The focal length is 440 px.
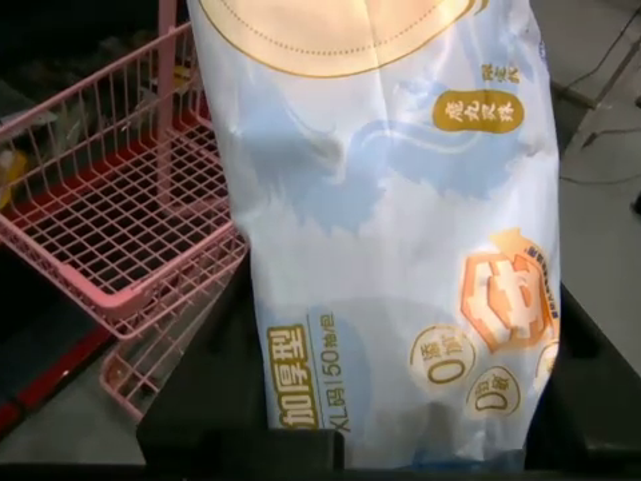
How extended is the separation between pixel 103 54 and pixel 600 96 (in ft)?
6.951

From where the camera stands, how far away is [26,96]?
0.805 meters

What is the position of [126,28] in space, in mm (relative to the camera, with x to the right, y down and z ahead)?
(-444, -485, 1032)

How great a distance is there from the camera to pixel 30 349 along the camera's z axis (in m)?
1.040

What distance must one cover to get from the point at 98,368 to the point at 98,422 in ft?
0.430

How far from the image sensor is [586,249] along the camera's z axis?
1.530 metres

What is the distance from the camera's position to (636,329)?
4.476 feet

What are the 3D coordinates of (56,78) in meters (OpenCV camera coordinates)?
(-0.524, -0.323, 0.905)

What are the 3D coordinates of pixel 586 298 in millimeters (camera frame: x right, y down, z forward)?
(879, 193, 1399)

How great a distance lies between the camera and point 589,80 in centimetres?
221.5

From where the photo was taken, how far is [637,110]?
83.91 inches

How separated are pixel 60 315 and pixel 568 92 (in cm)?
227.2

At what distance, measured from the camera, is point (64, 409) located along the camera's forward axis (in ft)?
3.439

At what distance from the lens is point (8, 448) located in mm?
992

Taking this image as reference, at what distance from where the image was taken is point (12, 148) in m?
0.774

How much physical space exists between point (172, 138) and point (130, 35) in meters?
0.350
